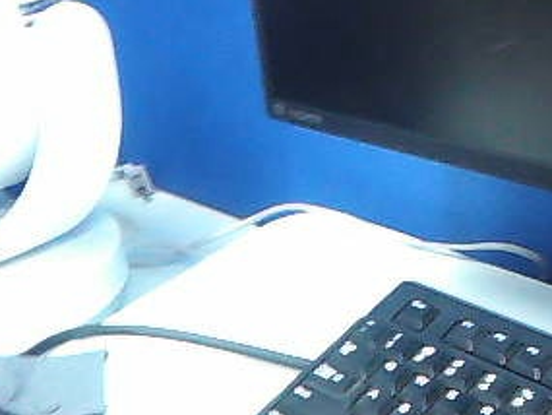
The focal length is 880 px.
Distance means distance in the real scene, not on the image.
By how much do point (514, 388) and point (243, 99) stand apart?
14.29 inches

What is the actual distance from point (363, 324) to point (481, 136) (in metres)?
0.133

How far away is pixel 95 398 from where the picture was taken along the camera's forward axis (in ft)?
1.545

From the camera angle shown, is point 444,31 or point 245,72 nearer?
point 444,31

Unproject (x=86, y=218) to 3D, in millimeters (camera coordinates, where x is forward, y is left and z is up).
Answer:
(652, 138, -8)

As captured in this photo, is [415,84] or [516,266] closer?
[415,84]

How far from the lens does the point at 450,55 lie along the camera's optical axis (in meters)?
0.377

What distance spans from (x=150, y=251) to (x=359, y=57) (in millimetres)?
337

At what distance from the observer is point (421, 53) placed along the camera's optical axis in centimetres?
38.7

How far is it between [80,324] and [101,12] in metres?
0.305

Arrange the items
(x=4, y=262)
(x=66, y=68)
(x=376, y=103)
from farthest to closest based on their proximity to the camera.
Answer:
(x=4, y=262) → (x=66, y=68) → (x=376, y=103)

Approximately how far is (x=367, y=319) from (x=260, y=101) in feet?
0.849

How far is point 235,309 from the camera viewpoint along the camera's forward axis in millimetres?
549

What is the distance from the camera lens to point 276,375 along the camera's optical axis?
1.591 feet

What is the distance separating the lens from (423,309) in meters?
0.468

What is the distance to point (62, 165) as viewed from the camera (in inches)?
22.28

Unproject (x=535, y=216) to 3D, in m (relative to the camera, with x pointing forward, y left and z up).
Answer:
(0.549, -0.163, -0.005)

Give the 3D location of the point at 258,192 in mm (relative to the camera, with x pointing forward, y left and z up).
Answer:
(731, 14, 12)

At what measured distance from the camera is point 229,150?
73.4 cm

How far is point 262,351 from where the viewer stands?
495mm

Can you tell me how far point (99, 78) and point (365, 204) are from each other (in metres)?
0.212

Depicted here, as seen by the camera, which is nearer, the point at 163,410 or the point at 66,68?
the point at 163,410

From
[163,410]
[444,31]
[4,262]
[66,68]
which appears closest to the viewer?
[444,31]
